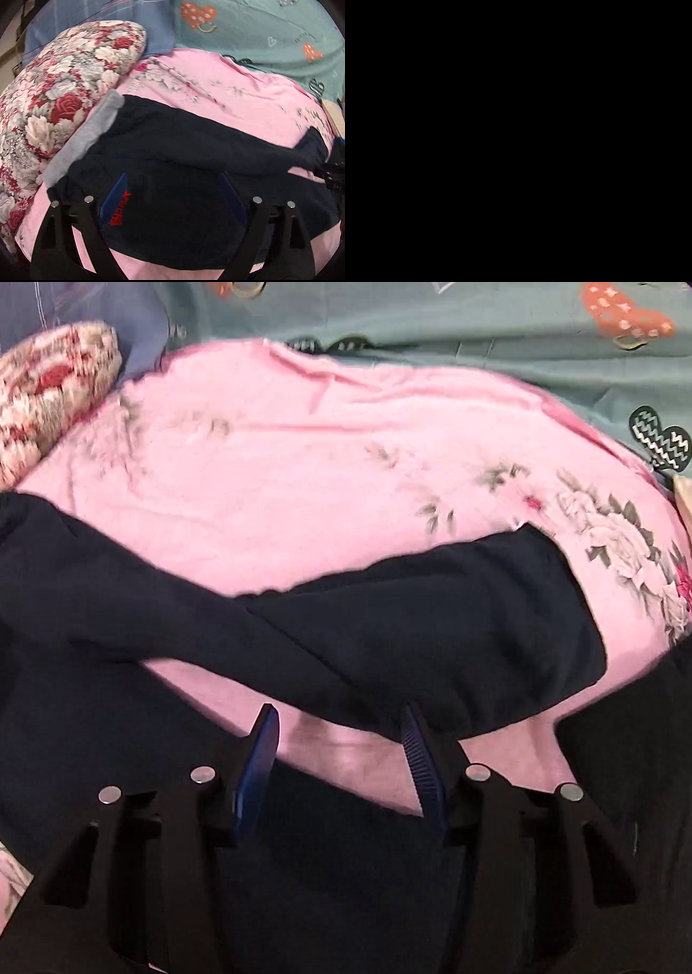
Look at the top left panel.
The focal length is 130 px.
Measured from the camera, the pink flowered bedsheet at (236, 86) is 0.355 meters away.
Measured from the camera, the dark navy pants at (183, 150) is 0.185 meters away.
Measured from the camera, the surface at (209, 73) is 0.401 meters away.
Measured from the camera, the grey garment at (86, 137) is 0.195 meters away.
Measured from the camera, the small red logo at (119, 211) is 0.141 meters away.
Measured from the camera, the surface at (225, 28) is 0.380 meters away.
